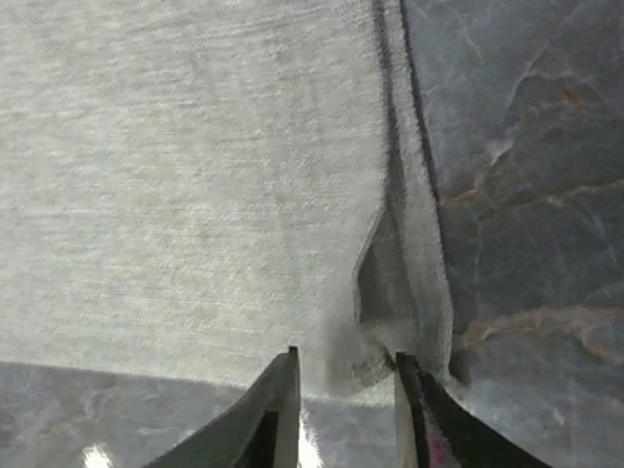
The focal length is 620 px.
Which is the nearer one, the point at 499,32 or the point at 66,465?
the point at 499,32

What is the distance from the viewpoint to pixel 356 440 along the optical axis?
6.88 inches

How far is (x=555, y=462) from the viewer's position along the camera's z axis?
0.147 m

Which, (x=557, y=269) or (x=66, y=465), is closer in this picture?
(x=557, y=269)

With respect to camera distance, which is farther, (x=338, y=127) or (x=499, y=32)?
(x=338, y=127)

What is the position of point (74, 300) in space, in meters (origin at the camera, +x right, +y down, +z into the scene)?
(-0.076, 0.022, 0.202)

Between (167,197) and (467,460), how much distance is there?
0.367 feet

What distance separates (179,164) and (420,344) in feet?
0.249

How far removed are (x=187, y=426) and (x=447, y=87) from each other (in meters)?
0.143

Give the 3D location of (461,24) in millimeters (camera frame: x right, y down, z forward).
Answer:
(28, -39, 116)

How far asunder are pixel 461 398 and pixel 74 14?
0.437 feet

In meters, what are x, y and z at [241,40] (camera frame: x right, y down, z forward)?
(-0.015, -0.042, 0.138)

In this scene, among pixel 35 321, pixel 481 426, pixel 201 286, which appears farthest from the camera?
pixel 35 321

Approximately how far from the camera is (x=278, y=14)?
5.18 inches

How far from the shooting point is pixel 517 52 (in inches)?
4.48

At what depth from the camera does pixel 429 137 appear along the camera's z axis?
0.128 meters

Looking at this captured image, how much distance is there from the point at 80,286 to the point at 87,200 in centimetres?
3.3

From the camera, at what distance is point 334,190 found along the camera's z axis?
143 mm

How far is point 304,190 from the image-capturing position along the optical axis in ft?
0.481

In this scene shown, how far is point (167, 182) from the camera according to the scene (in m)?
0.164

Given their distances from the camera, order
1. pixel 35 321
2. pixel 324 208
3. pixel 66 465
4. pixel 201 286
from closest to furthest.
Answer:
pixel 324 208
pixel 201 286
pixel 35 321
pixel 66 465

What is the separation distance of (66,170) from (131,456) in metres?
0.113

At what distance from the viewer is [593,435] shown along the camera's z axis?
14.0cm
